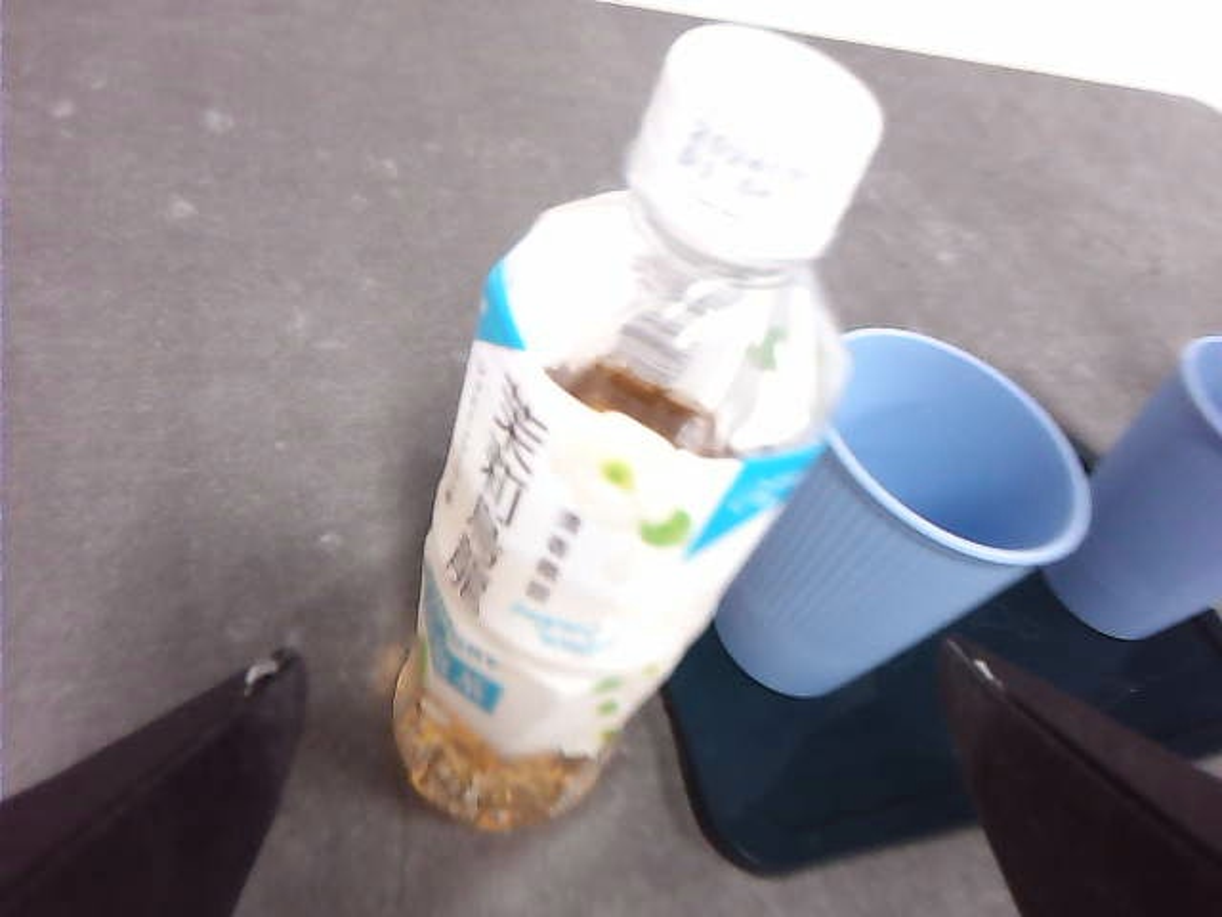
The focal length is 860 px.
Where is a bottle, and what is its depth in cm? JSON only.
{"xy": [655, 367], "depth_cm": 12.9}
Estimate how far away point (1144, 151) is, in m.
0.763
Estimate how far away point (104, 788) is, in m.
0.084
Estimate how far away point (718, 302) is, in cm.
12.7
